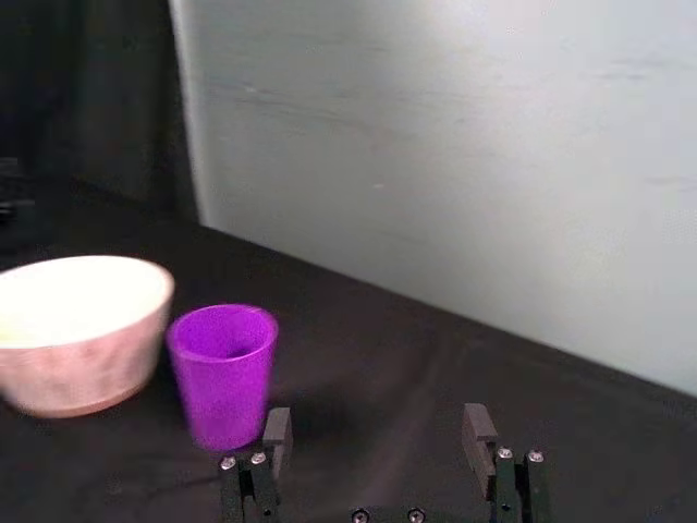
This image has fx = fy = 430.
The spot at pixel (127,412) appears at a camera distance of 0.309 m.
Along the camera's viewing axis, the spot at pixel (265,308) is 0.462 m out.
From where the picture was taken, the spot at pixel (680,499) is about 0.290 m away.
